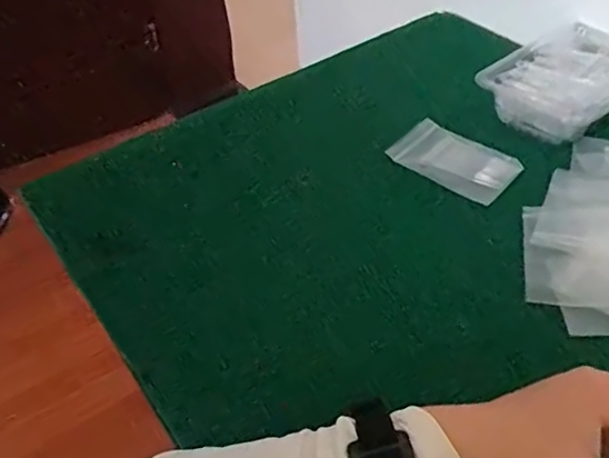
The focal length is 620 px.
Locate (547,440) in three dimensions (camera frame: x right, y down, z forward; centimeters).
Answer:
(13.4, 11.7, 34.3)

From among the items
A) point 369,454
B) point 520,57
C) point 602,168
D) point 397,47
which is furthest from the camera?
point 397,47

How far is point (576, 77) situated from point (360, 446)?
1.582 ft

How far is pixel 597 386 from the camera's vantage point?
0.350m

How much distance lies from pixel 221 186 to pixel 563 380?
1.675 ft

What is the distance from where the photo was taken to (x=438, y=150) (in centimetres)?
63.5

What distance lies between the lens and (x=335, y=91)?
813 millimetres

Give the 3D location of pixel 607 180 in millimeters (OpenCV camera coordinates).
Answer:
(281, -45, 576)

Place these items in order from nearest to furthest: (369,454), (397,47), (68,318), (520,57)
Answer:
(369,454)
(68,318)
(520,57)
(397,47)

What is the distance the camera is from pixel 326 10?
3.991ft

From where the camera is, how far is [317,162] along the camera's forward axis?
82.7 centimetres

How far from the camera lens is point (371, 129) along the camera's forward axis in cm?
82.8

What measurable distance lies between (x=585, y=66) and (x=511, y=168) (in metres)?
0.156

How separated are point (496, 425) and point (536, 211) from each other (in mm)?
267

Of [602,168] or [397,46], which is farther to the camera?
[397,46]

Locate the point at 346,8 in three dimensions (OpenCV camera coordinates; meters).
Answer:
(0.081, -0.431, 1.213)

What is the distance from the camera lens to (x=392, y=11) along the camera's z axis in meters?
1.207

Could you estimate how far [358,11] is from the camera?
3.974 ft

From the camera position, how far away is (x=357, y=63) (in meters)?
0.809

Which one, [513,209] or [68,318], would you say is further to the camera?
[513,209]

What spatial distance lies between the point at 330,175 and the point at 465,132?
0.207 meters

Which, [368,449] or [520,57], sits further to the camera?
[520,57]

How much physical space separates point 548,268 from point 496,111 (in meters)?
0.222
